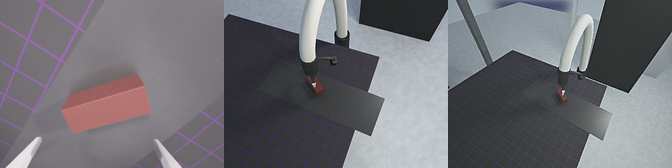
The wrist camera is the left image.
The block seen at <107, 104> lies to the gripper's right.
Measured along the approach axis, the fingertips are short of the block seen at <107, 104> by 4.3 centimetres.
